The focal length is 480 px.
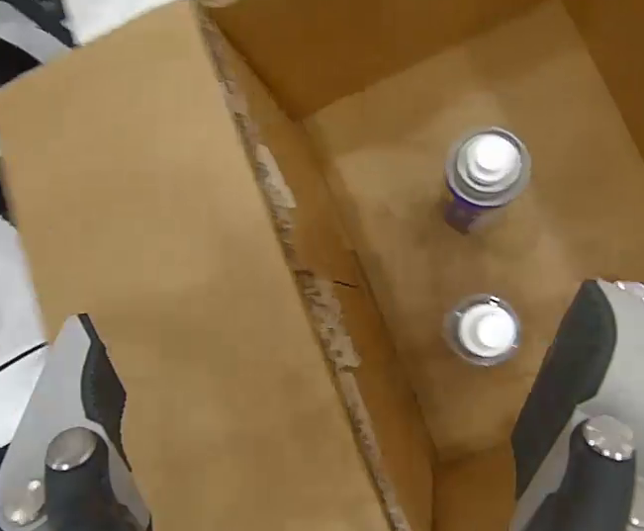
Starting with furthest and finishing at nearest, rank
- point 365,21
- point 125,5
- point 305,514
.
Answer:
point 125,5 > point 365,21 > point 305,514

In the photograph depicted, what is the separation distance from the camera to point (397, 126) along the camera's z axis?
373 mm

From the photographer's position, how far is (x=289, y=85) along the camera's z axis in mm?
344

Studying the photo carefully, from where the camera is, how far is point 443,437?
0.347m

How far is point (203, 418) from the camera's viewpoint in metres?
0.214

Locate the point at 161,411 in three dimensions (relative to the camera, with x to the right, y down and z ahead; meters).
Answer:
(-0.072, 0.066, 0.218)

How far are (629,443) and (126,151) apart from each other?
0.237 m

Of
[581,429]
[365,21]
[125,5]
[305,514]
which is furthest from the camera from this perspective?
[125,5]

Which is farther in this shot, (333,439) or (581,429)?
(333,439)

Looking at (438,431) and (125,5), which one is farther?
(125,5)

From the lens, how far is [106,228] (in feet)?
0.776

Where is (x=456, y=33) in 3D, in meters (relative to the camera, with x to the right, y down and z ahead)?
(0.101, -0.175, 0.354)

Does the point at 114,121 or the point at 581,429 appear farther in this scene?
the point at 114,121

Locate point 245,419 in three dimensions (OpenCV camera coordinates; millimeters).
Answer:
(-34, 68, 211)

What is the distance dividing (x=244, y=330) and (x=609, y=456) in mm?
167

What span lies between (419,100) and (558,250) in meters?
0.156

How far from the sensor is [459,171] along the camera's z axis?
0.845 ft

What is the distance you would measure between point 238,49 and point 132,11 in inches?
8.72

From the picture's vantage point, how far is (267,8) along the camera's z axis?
267 millimetres

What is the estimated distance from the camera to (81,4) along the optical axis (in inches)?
17.84

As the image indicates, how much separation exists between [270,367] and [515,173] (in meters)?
0.161

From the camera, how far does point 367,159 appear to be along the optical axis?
1.235ft

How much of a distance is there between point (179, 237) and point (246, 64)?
0.436 ft
